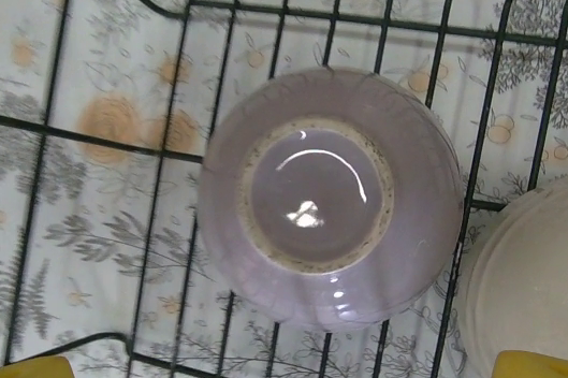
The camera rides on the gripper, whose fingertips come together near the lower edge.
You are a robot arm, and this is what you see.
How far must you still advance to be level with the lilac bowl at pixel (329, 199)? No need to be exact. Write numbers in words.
fifty-four millimetres
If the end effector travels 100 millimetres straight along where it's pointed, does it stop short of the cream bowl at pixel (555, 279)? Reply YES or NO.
NO
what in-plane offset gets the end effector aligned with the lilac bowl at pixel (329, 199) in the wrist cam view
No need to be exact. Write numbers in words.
sixteen millimetres right; nineteen millimetres up
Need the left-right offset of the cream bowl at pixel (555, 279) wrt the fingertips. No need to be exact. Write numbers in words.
ninety-one millimetres right
